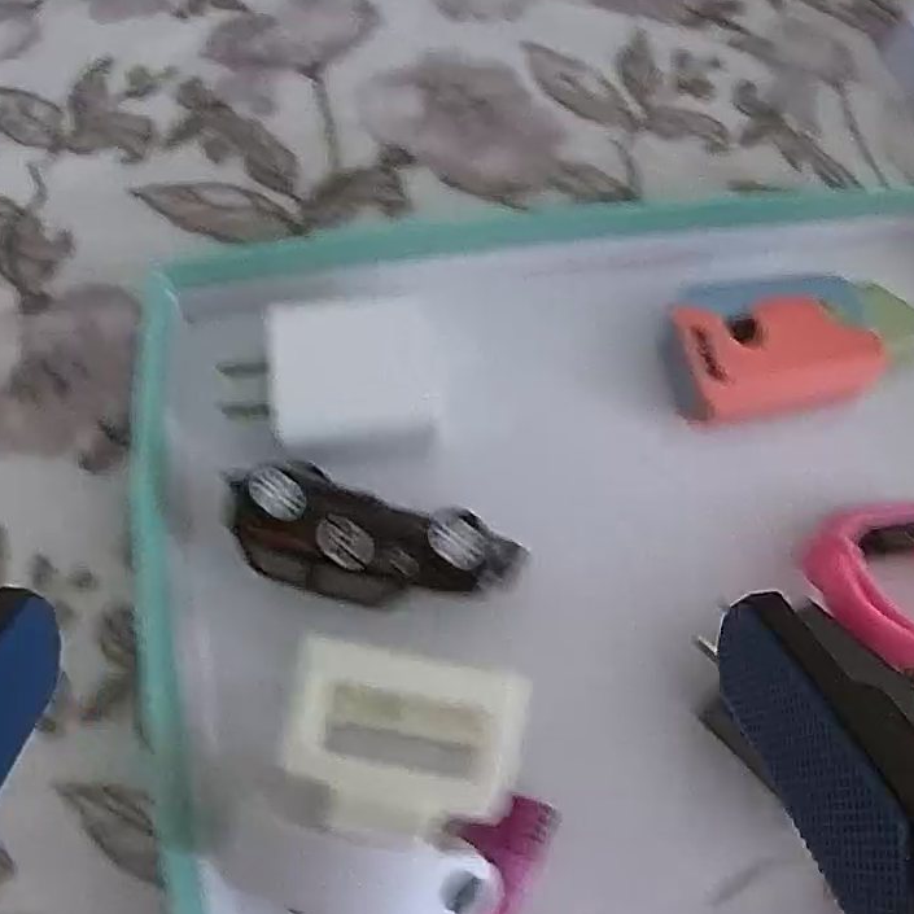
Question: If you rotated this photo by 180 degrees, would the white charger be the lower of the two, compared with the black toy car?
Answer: Yes.

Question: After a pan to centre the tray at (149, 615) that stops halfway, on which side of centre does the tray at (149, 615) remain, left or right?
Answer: Left.

